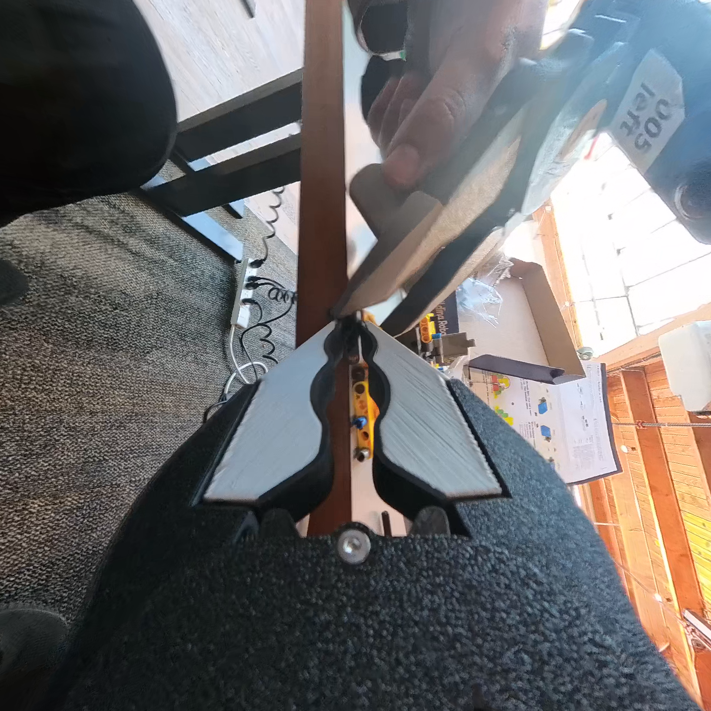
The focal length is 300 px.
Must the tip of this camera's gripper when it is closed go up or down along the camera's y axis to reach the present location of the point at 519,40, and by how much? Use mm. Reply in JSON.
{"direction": "up", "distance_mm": 109}

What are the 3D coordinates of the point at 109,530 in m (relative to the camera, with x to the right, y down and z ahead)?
(-0.524, 0.373, 0.636)

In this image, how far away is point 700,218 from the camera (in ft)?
0.406

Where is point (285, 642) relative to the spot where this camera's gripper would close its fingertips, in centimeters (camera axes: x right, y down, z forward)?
(-0.9, 5.4, -11.1)

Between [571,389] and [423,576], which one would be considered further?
[571,389]

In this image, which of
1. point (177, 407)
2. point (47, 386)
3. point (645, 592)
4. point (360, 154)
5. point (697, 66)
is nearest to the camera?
point (697, 66)

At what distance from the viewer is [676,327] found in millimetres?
3029

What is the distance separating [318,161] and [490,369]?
1.653 feet

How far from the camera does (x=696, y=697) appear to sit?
12.839ft

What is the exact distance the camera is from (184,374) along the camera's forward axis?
2.772 feet

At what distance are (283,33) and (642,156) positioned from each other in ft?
7.350

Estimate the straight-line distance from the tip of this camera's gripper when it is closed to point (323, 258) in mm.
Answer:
49

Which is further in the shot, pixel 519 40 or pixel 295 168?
pixel 295 168

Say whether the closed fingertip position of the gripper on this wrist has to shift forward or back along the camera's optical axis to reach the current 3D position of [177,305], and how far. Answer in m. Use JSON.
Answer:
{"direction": "forward", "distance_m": 0.689}

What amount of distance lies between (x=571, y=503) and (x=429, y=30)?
0.193 meters

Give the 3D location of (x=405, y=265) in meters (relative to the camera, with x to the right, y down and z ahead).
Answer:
(0.021, -0.039, 0.128)

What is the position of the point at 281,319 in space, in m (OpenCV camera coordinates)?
(-0.332, -0.163, 1.346)

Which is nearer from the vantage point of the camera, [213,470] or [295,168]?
[213,470]

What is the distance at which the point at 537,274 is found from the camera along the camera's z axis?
0.744m

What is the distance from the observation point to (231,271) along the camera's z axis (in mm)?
1066

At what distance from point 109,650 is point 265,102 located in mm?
982

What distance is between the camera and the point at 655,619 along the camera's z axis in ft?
15.505

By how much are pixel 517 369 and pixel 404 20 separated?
0.542 metres

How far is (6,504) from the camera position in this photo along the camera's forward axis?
500 mm

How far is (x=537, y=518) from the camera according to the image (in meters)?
0.060

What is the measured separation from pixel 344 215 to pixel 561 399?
750 millimetres

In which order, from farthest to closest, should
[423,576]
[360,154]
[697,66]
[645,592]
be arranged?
[645,592], [360,154], [697,66], [423,576]
